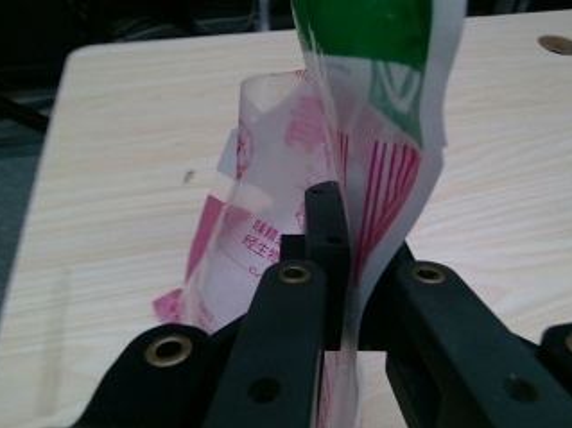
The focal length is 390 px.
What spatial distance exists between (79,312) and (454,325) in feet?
0.77

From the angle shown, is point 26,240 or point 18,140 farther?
point 18,140

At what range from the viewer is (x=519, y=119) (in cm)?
35.2

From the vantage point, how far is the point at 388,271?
0.267 ft

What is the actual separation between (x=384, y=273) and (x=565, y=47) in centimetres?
52.2

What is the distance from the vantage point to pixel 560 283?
0.24m

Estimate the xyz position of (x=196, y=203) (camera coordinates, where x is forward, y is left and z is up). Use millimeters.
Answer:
(289, 65, 8)

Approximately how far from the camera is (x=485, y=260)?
255 mm

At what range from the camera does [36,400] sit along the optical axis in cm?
20.7

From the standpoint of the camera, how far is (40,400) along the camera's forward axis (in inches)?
8.15

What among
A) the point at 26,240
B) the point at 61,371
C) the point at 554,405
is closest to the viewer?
the point at 554,405

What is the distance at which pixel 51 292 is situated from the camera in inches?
9.68

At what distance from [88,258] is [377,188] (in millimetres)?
236

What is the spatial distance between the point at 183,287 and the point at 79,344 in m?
0.06

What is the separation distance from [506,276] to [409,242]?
2.60 inches

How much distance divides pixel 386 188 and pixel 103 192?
26.9cm

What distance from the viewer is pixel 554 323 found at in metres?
0.23

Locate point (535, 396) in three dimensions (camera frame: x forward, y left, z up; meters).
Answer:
(0.046, -0.031, -0.023)

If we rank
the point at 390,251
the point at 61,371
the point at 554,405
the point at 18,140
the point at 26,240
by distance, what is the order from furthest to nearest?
the point at 18,140
the point at 26,240
the point at 61,371
the point at 390,251
the point at 554,405

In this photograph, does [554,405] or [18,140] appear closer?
[554,405]

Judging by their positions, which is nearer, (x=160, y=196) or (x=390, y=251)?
(x=390, y=251)

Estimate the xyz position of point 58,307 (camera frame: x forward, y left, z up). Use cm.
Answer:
(24.0, 13.5, -5.6)

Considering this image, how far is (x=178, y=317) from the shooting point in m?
0.23
